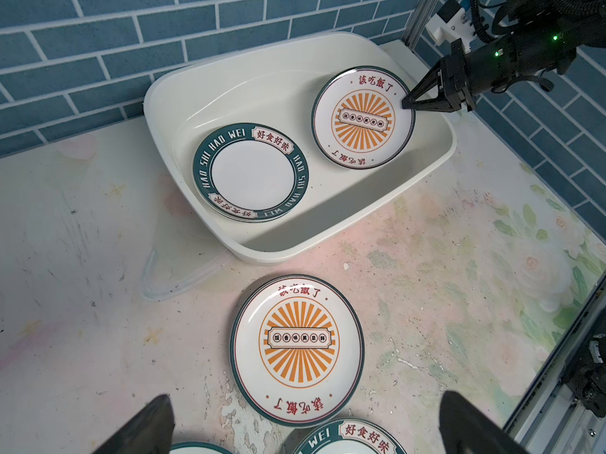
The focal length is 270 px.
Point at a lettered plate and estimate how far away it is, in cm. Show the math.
Location: (362, 124)
Opposite edges: (313, 132), (401, 106)
Size in pixels = √((401 − 313)² + (132 − 106)²) = 92 px
Physical size ≈ 16.0 cm
Distance from the camera = focal length × physical size ÷ size in pixels = 270 × 16.0 ÷ 92 = 47.0 cm
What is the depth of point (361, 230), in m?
0.468
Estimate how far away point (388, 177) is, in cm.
52.4
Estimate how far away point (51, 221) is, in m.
0.375
